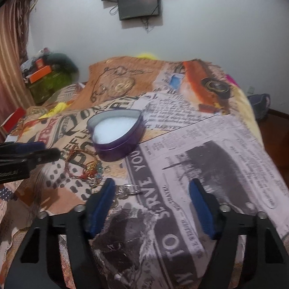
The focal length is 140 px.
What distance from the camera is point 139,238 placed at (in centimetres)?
10.3

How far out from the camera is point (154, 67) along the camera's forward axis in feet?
2.089

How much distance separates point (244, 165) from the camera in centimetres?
15.4

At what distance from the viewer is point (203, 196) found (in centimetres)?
8.3

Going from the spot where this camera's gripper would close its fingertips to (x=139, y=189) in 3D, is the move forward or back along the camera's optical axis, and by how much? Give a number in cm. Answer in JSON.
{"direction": "forward", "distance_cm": 3.0}

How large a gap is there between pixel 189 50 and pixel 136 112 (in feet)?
4.237

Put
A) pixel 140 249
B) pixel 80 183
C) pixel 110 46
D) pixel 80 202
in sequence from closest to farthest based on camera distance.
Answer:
pixel 140 249
pixel 80 202
pixel 80 183
pixel 110 46

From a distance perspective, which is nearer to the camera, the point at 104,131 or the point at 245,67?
the point at 104,131

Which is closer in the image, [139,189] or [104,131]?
[139,189]

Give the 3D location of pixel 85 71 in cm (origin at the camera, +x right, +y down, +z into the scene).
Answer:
(-75.7, -92.6, 146.1)

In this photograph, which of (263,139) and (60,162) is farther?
(263,139)

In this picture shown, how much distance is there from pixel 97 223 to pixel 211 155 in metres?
0.171

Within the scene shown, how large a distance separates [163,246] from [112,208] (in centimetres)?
7.1

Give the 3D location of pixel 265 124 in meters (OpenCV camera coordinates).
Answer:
(1.359, -0.236, 1.093)

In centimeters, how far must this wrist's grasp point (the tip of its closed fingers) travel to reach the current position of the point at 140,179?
4.3

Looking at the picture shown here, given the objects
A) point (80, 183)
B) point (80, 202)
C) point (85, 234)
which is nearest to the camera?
point (85, 234)

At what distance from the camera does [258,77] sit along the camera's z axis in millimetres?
984

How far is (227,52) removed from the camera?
3.142ft

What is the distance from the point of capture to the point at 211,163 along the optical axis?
6.74 inches

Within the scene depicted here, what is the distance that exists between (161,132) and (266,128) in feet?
5.073

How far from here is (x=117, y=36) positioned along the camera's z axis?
1.096 m

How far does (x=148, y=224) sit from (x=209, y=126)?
20.1cm

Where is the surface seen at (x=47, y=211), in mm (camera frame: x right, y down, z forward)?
(-123, 82, 125)

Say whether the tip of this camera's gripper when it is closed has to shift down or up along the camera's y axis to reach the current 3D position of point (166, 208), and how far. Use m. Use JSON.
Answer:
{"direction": "down", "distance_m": 0.029}

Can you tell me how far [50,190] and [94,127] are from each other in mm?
131

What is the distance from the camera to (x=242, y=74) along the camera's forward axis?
3.481 ft

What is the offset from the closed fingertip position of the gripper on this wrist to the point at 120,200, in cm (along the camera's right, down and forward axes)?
(-3.6, 2.6, 2.2)
